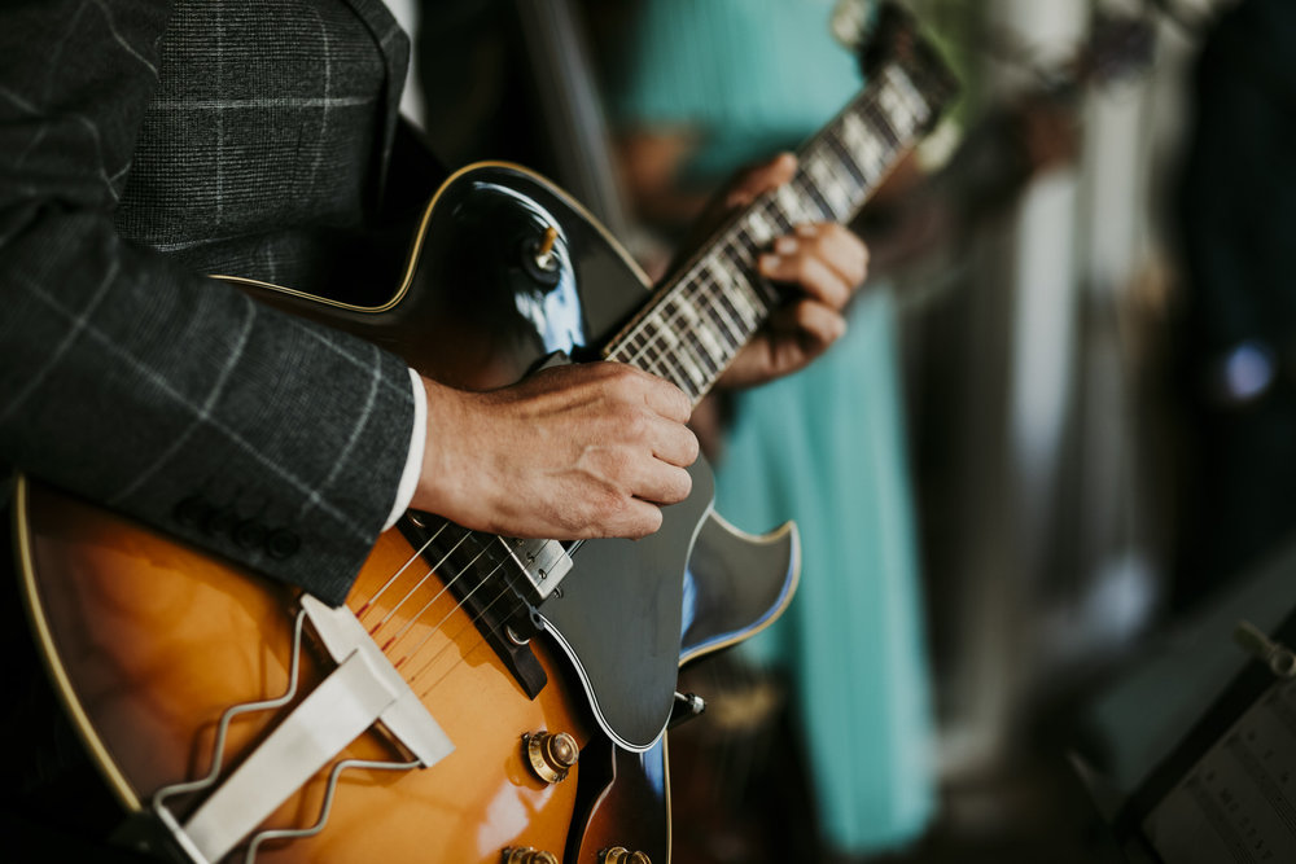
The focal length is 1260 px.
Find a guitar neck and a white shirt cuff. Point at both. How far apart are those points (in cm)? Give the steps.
Guitar neck: at (815, 193), depth ≈ 90.6 cm
White shirt cuff: at (414, 452), depth ≈ 60.6 cm
Offset in the image plane ≈ 29.5 cm
Depth offset = 90.6 − 60.6 = 30.0 cm
Distance = √(offset in the image plane² + depth offset²) = √(29.5² + 30.0²) = 42.1 cm
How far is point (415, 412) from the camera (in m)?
0.61
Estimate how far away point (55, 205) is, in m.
0.56
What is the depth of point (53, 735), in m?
0.57
